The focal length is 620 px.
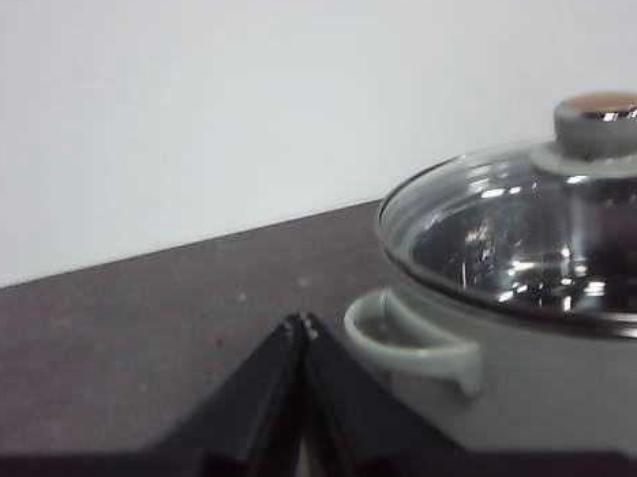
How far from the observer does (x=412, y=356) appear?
0.261 meters

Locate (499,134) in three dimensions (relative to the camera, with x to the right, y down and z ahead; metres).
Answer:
(0.255, -0.147, 0.874)

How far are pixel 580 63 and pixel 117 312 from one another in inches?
27.09

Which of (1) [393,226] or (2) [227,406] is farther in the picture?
(1) [393,226]

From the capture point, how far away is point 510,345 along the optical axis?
0.249 m

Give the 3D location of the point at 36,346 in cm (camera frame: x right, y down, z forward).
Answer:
(-27.3, 10.5, 60.1)

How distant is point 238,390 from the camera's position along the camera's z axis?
97mm

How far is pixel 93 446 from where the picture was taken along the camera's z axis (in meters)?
0.443

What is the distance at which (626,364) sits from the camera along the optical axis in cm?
22.9

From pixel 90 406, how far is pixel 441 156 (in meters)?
0.570

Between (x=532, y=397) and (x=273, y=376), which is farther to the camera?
(x=532, y=397)

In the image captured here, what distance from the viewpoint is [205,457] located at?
0.193 feet

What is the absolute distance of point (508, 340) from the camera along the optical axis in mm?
250

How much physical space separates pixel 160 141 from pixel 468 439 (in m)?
0.581

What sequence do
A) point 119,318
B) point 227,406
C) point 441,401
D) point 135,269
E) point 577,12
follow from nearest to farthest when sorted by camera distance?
1. point 227,406
2. point 441,401
3. point 119,318
4. point 135,269
5. point 577,12

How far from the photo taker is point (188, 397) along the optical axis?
0.480 meters

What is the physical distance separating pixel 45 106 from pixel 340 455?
725 millimetres

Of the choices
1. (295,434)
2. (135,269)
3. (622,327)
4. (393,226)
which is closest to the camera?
(295,434)

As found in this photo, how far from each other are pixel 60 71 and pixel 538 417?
64.4cm

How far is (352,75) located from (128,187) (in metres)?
0.318

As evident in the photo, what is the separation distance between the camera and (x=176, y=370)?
519mm

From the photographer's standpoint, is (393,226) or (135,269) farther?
(135,269)

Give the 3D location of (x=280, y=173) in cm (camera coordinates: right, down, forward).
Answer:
(-5.1, -8.6, 81.8)
